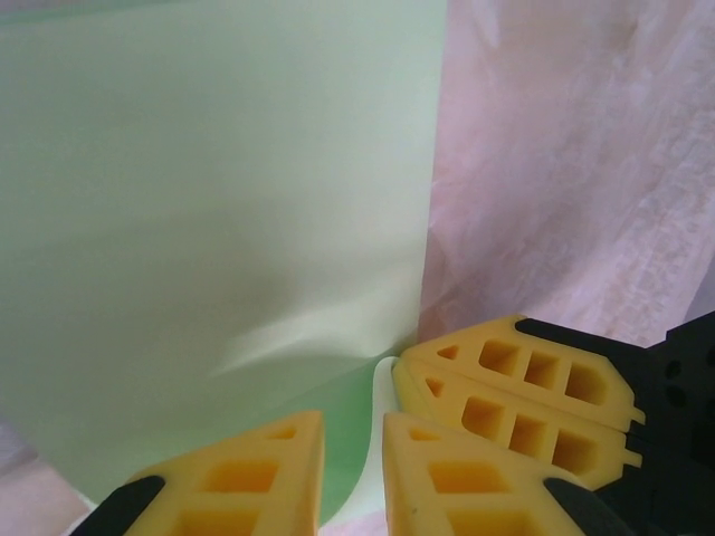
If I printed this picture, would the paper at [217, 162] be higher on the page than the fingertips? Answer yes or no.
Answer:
Yes
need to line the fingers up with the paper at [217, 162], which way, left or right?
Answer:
Left
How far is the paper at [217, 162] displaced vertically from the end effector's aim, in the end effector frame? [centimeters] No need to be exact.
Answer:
Up: 6 cm
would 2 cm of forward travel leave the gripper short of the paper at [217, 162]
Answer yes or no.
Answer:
No
